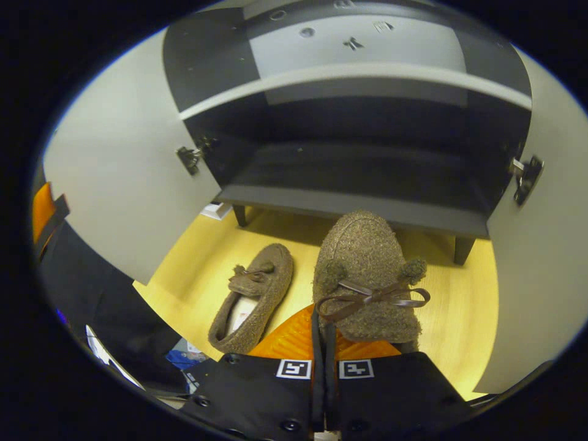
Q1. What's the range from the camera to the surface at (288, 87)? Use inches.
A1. 14.4 inches

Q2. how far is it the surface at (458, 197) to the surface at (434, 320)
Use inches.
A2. 8.6 inches

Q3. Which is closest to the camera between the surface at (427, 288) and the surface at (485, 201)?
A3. the surface at (485, 201)

